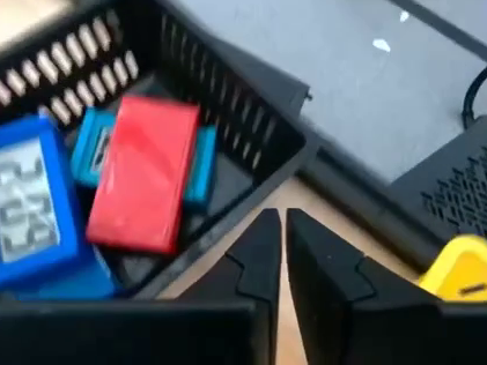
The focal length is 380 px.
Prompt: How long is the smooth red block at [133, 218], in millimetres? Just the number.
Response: 66

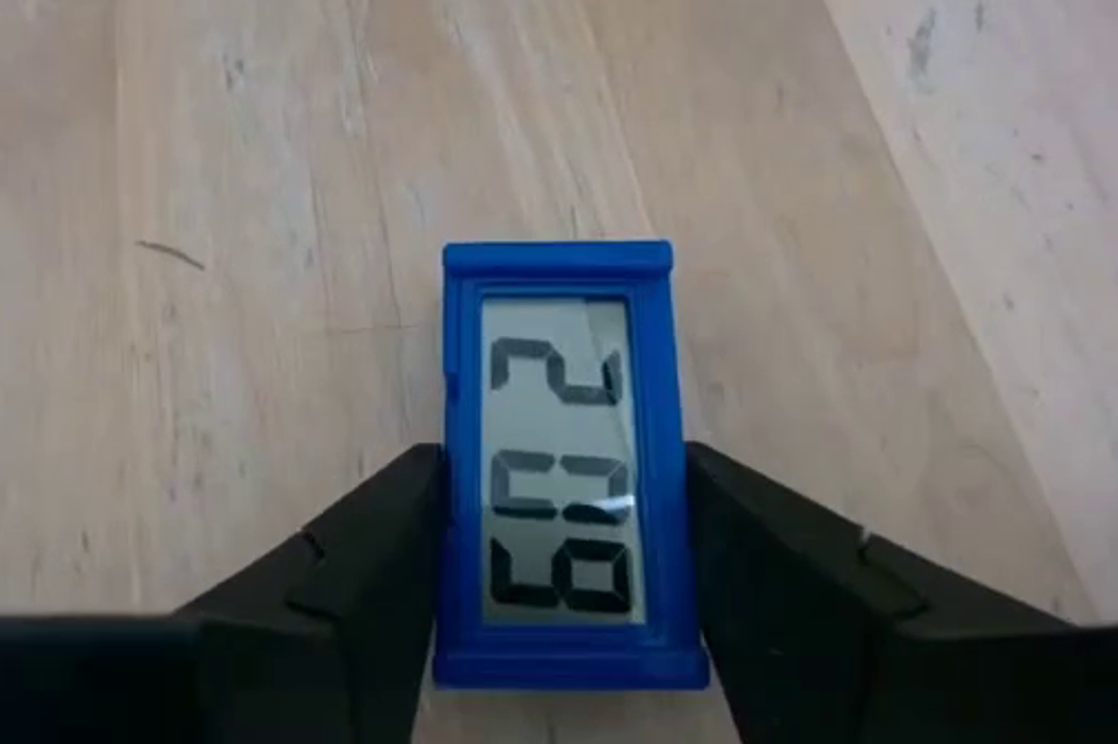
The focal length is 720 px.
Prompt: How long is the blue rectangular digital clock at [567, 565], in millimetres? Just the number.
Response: 60

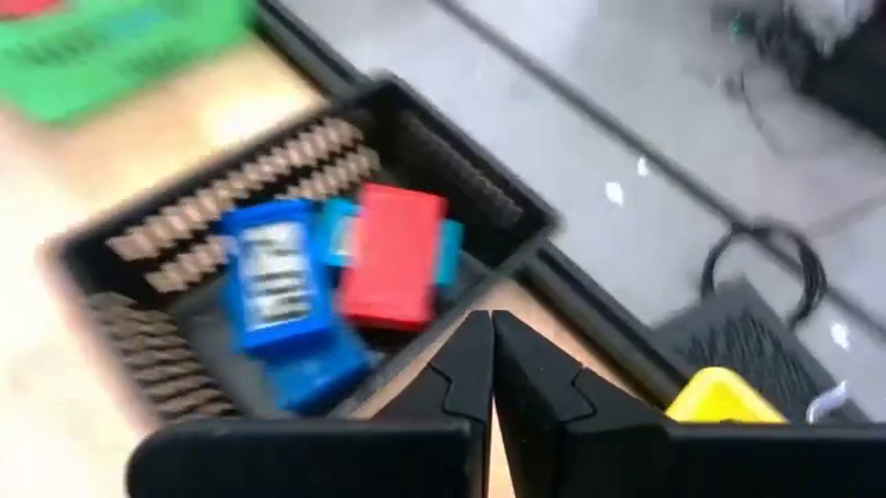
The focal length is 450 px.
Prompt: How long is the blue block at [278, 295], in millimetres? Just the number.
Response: 64

